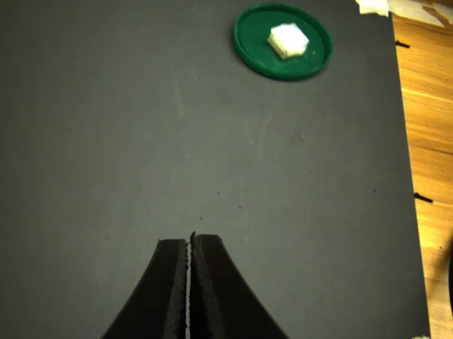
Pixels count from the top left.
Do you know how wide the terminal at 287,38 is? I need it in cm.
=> Best guess: 3 centimetres.
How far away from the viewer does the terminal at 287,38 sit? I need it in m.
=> I'd say 0.43 metres.
